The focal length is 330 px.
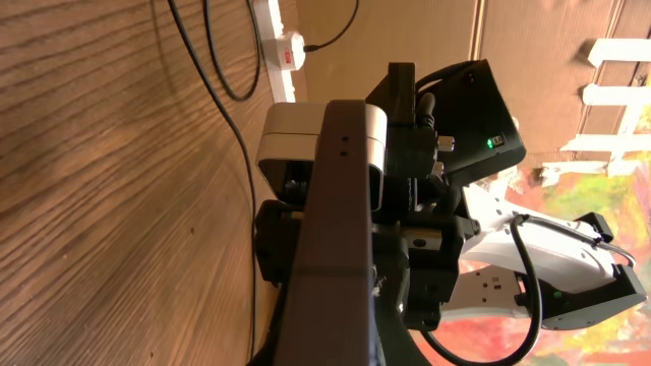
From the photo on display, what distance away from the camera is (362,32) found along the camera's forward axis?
2.632 ft

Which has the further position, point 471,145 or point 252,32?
point 252,32

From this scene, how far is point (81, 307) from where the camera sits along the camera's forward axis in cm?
17.3

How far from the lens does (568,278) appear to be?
0.34m

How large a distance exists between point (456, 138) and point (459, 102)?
0.02 metres

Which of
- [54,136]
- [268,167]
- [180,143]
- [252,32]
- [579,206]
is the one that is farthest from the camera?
[579,206]

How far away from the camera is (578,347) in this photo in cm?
114.2

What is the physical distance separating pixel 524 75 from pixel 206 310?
0.90m

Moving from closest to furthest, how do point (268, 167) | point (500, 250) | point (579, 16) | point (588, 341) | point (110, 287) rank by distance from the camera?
point (268, 167), point (110, 287), point (500, 250), point (579, 16), point (588, 341)

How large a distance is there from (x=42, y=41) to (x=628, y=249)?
1508 mm

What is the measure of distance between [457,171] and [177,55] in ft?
0.77

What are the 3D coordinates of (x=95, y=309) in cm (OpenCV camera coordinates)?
(-12.8, 7.0, 18.1)

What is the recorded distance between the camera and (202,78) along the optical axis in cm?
29.1

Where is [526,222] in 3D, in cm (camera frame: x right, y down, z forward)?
(19.0, 3.6, 31.2)

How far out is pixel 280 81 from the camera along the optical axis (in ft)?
1.78

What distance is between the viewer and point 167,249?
249 mm

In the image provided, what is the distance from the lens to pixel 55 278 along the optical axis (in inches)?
6.25

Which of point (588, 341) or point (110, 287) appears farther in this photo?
point (588, 341)

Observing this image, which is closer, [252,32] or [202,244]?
[202,244]

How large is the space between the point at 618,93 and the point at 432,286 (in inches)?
40.12

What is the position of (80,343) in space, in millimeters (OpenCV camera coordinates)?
(-129, 84, 172)

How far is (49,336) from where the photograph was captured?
0.15m

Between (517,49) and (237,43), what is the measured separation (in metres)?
0.72
